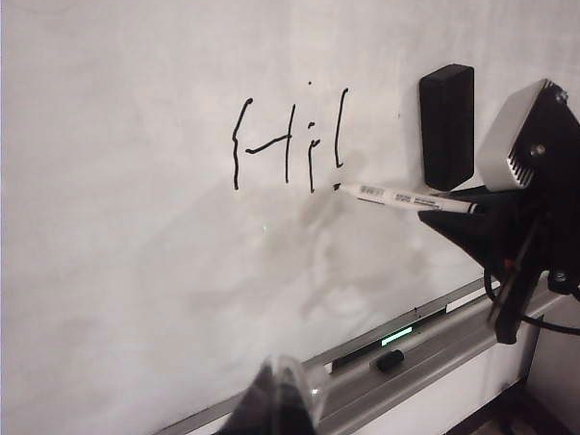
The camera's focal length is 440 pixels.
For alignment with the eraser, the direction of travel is right.
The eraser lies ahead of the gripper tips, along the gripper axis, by 347 mm.
